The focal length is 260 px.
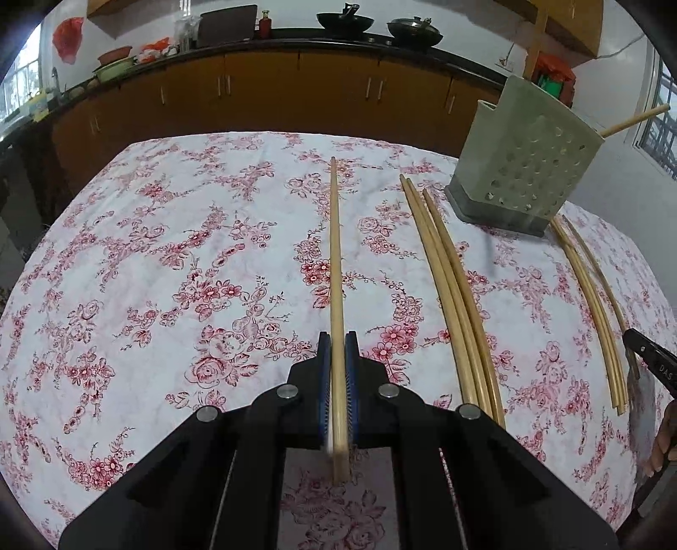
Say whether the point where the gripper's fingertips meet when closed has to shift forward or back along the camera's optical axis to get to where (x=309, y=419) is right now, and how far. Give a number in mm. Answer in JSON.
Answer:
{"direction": "back", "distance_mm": 67}

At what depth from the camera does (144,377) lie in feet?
0.335

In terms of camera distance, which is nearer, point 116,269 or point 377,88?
point 116,269

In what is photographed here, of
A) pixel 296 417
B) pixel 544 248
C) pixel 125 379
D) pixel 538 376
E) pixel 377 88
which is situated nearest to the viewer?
pixel 296 417

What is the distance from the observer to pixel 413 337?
140mm

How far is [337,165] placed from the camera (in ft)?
0.825

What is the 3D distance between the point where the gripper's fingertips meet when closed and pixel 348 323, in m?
0.015

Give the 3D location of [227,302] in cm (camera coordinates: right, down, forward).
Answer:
(-6.3, 1.6, 13.9)

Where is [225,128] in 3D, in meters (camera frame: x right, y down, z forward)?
(-0.620, -0.809, 1.189)

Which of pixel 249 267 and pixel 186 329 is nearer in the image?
pixel 186 329

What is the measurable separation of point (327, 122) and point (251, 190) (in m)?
1.215

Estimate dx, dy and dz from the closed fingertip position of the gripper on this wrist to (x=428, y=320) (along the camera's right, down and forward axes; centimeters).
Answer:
(5.4, -0.8, 1.8)

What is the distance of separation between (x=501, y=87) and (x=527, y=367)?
1512 millimetres

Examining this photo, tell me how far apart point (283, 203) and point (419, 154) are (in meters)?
0.205

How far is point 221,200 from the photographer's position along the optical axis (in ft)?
0.645

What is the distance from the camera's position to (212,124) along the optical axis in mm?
1153

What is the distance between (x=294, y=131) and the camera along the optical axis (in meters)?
1.231

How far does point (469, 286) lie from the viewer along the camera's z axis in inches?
6.65

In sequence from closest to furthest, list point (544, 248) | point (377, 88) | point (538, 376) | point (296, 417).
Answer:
point (296, 417), point (538, 376), point (544, 248), point (377, 88)

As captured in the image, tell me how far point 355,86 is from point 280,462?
1375 millimetres

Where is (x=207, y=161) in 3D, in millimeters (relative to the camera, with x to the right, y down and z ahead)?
(-141, -123, 239)

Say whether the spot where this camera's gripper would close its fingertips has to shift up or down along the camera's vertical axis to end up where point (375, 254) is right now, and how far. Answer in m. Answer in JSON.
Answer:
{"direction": "up", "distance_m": 0.048}

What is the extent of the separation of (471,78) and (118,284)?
4.996ft

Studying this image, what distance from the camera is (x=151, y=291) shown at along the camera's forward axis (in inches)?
5.31

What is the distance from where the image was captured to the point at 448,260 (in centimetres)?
18.1

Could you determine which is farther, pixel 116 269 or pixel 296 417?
pixel 116 269

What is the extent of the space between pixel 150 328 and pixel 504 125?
0.905 ft
